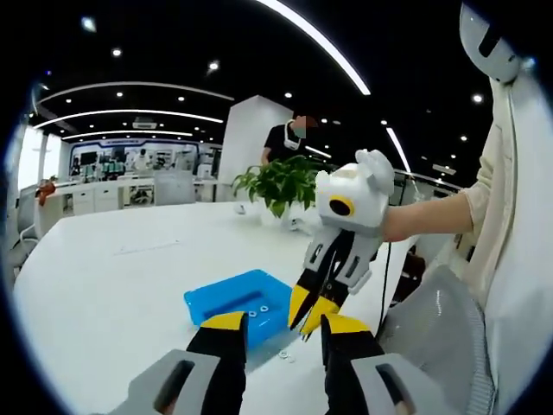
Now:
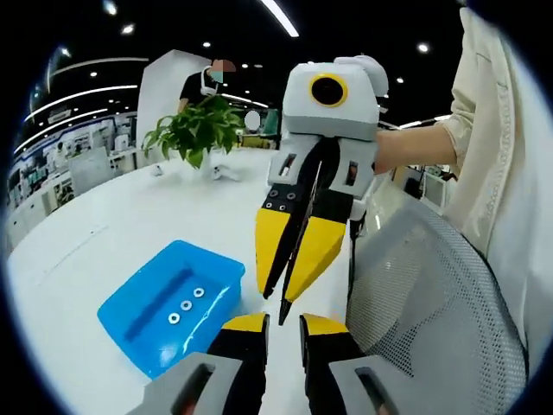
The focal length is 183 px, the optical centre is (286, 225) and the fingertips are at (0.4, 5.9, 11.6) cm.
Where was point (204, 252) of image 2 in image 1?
[278, 282]
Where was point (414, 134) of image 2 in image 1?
[435, 207]
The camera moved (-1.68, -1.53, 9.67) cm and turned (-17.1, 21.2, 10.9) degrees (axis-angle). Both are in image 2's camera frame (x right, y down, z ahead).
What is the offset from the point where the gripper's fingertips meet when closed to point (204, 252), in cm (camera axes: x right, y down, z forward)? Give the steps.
Same point in image 1: (278, 282)
Lens distortion: too large to triangulate
Depth by eye ≈ 22.2 cm
Right of the camera ≈ -10.9 cm
Down from the camera ≈ 3.5 cm
From the fingertips = (right, down, depth) - fingertips = (-10.9, 3.5, 22.2) - (0.4, 5.9, 11.6) = (-11.3, -2.4, 10.6) cm
Between the fingers? no
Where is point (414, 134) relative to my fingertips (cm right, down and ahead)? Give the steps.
Same point in image 1: (435, 207)
Lens distortion: too large to triangulate
Depth by eye ≈ 17.8 cm
Right of the camera ≈ 17.1 cm
Down from the camera ≈ -12.2 cm
From the fingertips = (right, down, depth) - fingertips = (17.1, -12.2, 17.8) - (0.4, 5.9, 11.6) = (16.7, -18.1, 6.2) cm
Between the fingers? no
